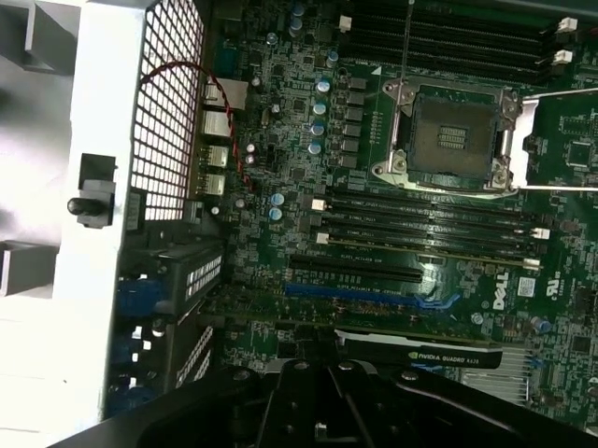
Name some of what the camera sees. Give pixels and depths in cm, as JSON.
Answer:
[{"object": "motherboard", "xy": [280, 141], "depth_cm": 24.7}, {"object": "gpu", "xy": [417, 354], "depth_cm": 18.3}]

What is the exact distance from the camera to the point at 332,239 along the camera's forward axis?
0.759ft

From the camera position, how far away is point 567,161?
25.3 cm

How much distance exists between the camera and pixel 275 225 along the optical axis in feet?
0.816

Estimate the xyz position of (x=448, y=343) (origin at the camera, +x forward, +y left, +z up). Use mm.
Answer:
(184, -76, -58)

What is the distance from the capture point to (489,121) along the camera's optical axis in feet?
0.812

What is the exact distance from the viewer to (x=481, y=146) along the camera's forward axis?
24.8cm

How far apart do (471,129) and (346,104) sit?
0.087 m

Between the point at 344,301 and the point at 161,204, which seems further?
the point at 344,301

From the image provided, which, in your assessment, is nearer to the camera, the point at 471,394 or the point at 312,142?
the point at 471,394

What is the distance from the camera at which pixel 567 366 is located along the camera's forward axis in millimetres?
257

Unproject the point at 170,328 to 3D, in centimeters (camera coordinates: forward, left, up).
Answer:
(14.1, 4.9, -3.8)

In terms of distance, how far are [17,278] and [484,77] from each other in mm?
334

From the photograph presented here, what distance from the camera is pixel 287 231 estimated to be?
0.817 ft

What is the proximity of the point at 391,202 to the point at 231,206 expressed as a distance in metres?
0.107

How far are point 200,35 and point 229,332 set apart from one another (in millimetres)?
185

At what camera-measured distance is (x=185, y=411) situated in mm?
83

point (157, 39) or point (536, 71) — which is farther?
point (536, 71)
